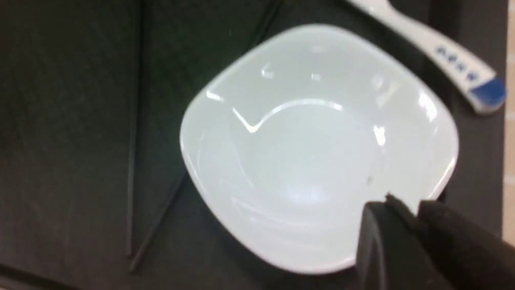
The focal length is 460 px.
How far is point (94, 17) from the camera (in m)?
0.331
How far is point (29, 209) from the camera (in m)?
0.273
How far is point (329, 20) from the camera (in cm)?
30.5
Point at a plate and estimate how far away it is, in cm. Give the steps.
Pixel: (317, 130)
Endpoints: (220, 221), (409, 70)
Apparent size = sqrt((409 - 220)**2 + (221 - 70)**2) = 242 px
True size ~ 12.5 cm
Distance = focal length * true size / apparent size = 460 * 12.5 / 242 = 23.8 cm
